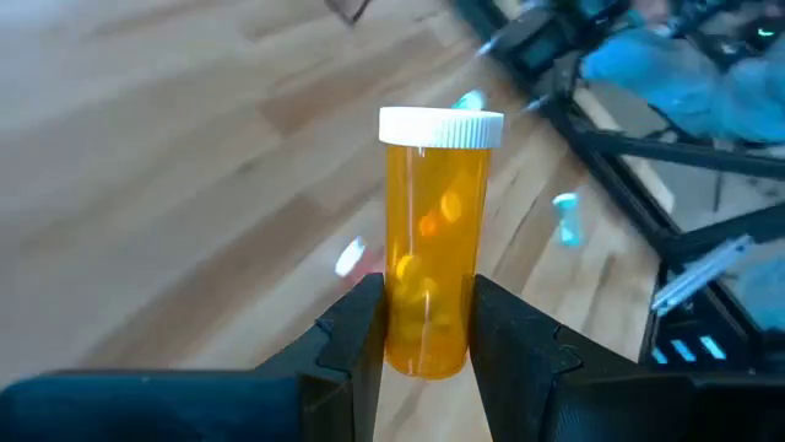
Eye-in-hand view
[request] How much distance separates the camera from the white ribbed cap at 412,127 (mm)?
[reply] 84 millimeters
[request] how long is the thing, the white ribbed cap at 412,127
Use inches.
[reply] 1.1 inches
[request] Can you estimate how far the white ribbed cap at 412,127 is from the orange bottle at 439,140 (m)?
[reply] 0.006 meters
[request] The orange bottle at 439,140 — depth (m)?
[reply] 0.084 meters
